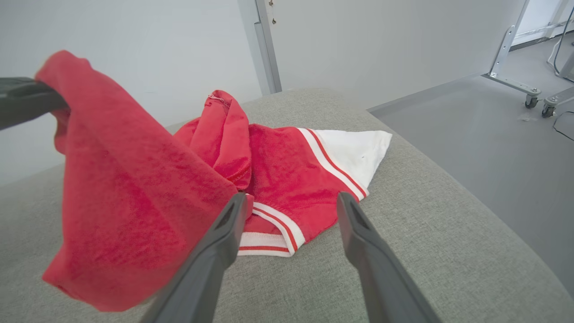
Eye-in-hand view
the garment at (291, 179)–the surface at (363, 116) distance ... 20 cm
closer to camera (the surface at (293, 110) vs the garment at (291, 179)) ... the garment at (291, 179)
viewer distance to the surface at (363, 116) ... 36 cm
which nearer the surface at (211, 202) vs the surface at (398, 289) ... the surface at (398, 289)
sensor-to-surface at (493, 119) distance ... 81 cm
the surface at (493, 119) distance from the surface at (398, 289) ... 109 cm
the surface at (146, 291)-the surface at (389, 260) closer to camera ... the surface at (389, 260)
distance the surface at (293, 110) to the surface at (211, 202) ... 28 cm
